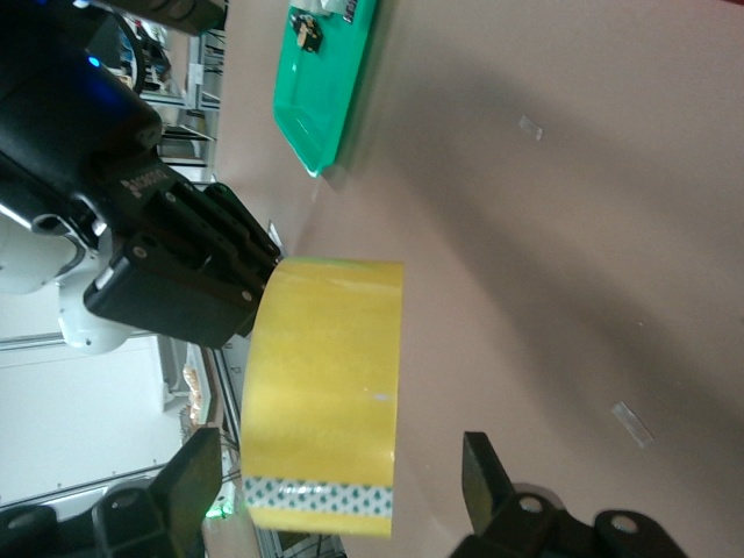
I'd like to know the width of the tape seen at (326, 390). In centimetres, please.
about 5.0 cm
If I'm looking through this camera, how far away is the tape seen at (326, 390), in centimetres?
about 14.5 cm
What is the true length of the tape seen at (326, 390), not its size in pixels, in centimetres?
about 9.8 cm
